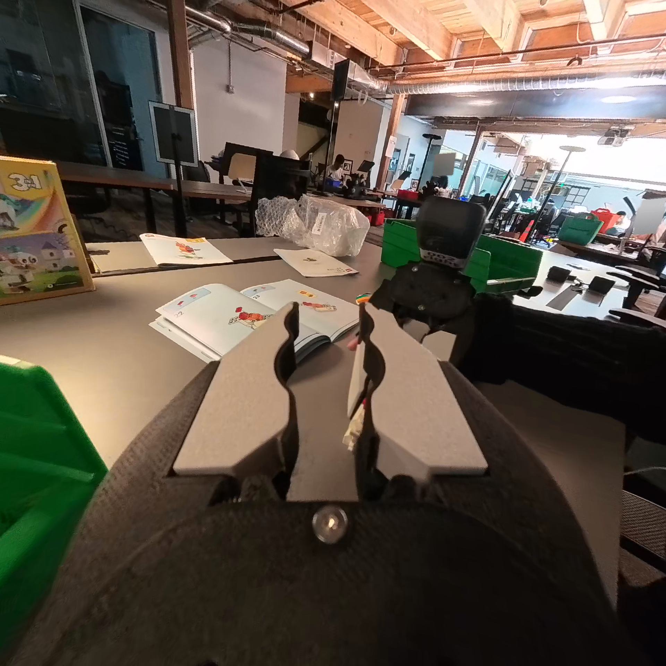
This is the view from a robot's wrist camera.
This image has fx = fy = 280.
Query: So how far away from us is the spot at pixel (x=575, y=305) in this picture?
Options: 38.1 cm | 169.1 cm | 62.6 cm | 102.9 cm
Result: 102.9 cm
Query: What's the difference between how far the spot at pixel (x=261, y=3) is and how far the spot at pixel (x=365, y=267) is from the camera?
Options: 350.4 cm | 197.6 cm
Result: 350.4 cm
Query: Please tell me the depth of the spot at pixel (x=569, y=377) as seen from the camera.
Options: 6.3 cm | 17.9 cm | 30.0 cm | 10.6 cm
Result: 30.0 cm
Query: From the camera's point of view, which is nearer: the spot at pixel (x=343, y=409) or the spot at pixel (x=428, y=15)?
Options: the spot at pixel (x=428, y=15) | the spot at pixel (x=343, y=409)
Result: the spot at pixel (x=343, y=409)
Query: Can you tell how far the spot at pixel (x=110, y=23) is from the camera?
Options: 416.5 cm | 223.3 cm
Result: 416.5 cm
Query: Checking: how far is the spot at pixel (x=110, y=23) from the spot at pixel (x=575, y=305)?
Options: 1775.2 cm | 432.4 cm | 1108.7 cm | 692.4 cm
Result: 692.4 cm
